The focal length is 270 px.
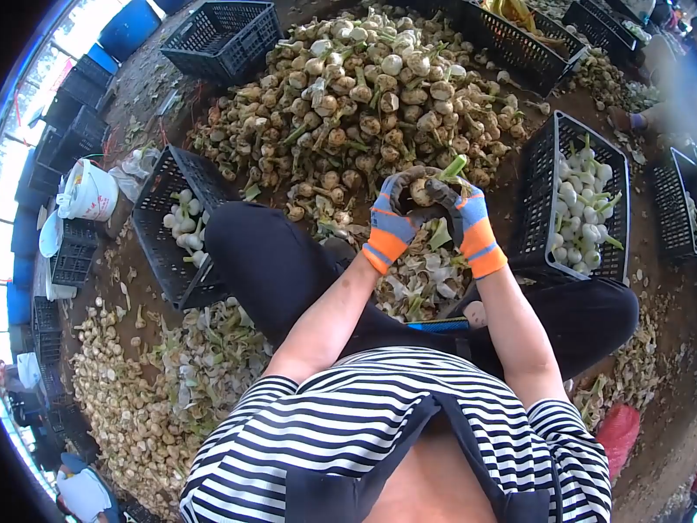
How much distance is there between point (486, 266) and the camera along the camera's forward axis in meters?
0.335

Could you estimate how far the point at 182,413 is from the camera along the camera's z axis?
703mm

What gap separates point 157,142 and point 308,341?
3.544 ft

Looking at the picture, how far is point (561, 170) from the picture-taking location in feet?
1.758

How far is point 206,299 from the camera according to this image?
29.59 inches

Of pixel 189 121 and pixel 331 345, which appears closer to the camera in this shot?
pixel 331 345

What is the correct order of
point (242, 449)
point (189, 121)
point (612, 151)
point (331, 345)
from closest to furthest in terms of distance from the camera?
point (242, 449) → point (331, 345) → point (612, 151) → point (189, 121)

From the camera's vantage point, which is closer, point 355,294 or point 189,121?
point 355,294

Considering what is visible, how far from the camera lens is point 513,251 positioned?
0.658 meters

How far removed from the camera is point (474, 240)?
0.336 meters

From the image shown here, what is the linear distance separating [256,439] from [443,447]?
154mm

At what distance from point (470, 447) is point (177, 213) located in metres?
1.012

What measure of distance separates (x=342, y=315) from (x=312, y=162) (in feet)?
1.770

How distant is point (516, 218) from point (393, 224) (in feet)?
1.694

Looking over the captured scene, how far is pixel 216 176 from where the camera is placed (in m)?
0.805

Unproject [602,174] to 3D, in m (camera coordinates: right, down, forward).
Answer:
(0.716, -0.264, 0.474)

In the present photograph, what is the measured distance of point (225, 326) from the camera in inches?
29.99

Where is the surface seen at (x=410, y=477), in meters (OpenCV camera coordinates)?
(0.040, 0.160, 0.147)

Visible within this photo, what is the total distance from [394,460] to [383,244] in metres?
0.286

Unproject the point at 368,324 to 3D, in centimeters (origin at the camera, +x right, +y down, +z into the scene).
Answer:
(3.5, 11.3, 46.8)

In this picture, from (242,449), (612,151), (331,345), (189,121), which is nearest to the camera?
(242,449)

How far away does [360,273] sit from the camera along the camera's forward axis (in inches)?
15.15
